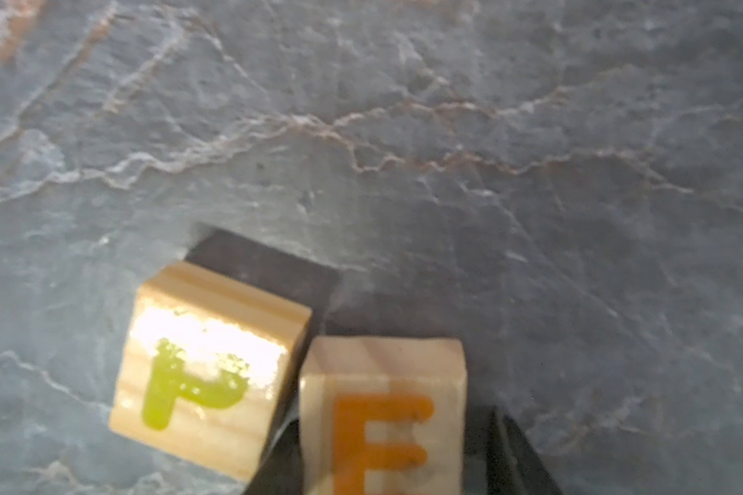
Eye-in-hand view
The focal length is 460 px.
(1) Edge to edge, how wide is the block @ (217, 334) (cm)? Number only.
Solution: 3.0
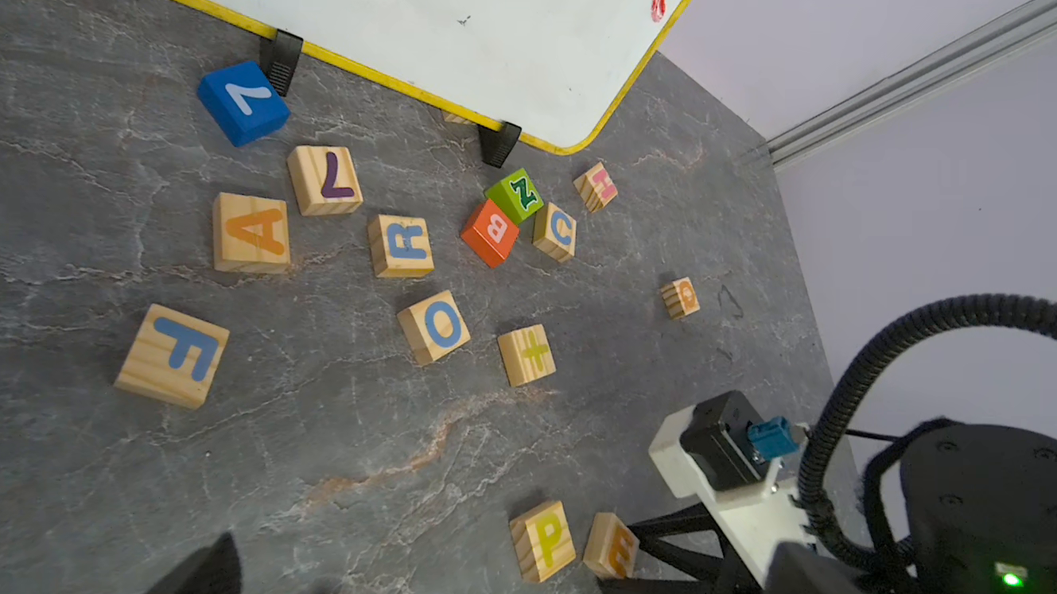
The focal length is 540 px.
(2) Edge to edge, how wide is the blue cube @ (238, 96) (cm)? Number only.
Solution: 3.1
